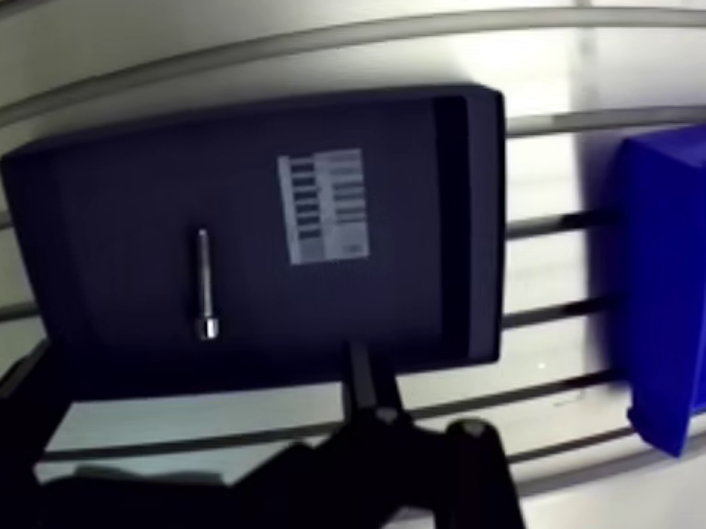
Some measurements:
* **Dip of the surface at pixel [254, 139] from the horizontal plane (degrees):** 1
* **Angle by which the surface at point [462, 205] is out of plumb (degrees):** 15
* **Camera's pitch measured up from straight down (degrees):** 24
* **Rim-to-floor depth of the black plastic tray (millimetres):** 23
